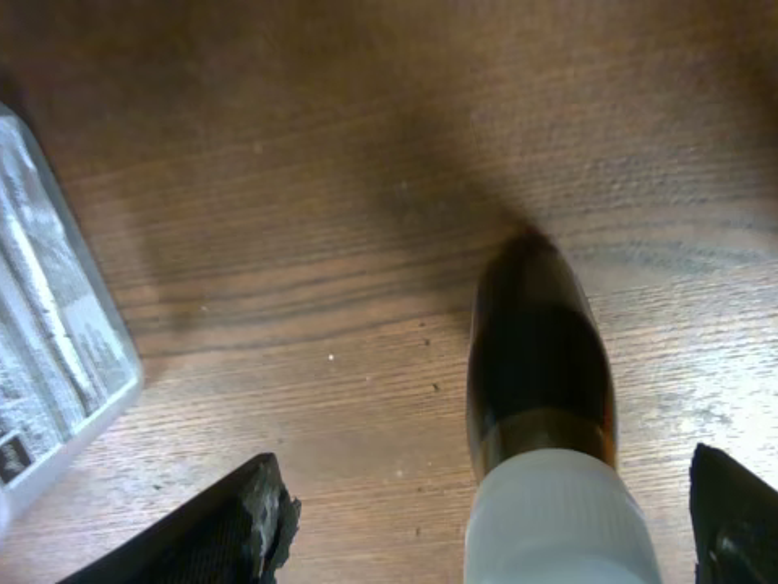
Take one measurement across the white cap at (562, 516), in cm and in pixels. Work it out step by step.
Actual size ≈ 2.6 cm
Endpoints: (472, 516), (641, 516)
Size in the image = 641 − 472 = 169 px
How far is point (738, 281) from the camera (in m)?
0.170
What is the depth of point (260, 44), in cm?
15.3
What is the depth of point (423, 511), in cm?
21.2
